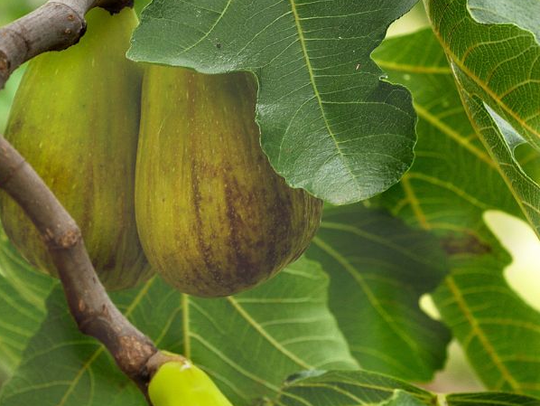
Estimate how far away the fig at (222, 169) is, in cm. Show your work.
Edge pixels: (227, 74), (227, 296)
Real size ≈ 5.4 cm
Apparent size = 296 - 74 = 222 px
Focal length ≈ 3160 px
Distance from the camera = focal length * real size / apparent size = 3160 * 5.4 / 222 = 76.9 cm
